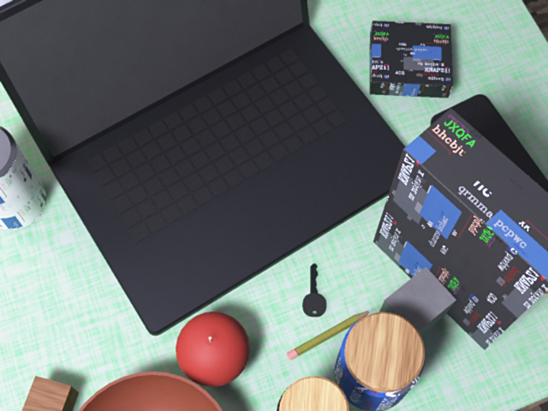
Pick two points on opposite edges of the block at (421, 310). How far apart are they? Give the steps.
Real size ≈ 4.7 cm
Opposite edges: (401, 287), (433, 324)
Size in pixels = √((433 - 401)² + (324 - 287)²) = 49 px
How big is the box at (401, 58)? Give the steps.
Real size ≈ 9.0 cm
Opposite edges: (369, 57), (451, 61)
Size in pixels = √((451 - 369)² + (61 - 57)²) = 82 px
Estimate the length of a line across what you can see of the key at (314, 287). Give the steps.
Real size ≈ 5.7 cm
Opposite edges: (314, 263), (314, 317)
Size in pixels = 317 - 263 = 54 px
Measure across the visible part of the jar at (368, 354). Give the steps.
Real size ≈ 7.4 cm
Opposite edges: (344, 338), (413, 385)
Size in pixels = √((413 - 344)² + (385 - 338)²) = 83 px
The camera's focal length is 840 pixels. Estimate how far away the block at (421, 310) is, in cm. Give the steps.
Distance = focal length · real size / size in pixels = 840 · 4.7 / 49 = 80.6 cm
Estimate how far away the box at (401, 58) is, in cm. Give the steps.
Distance = focal length · real size / size in pixels = 840 · 9.0 / 82 = 92.2 cm
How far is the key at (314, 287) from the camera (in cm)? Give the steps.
Distance = focal length · real size / size in pixels = 840 · 5.7 / 54 = 88.7 cm
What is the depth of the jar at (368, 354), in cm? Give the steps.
Distance = focal length · real size / size in pixels = 840 · 7.4 / 83 = 74.9 cm
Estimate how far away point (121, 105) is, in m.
0.893
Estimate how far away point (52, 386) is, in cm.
78.3
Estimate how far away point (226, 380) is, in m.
0.782
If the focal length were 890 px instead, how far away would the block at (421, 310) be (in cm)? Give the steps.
Distance = focal length · real size / size in pixels = 890 · 4.7 / 49 = 85.4 cm
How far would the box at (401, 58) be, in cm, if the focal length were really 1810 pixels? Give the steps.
Distance = focal length · real size / size in pixels = 1810 · 9.0 / 82 = 198.7 cm
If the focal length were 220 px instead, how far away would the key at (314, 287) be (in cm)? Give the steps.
Distance = focal length · real size / size in pixels = 220 · 5.7 / 54 = 23.2 cm
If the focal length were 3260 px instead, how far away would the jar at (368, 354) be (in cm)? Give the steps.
Distance = focal length · real size / size in pixels = 3260 · 7.4 / 83 = 290.7 cm
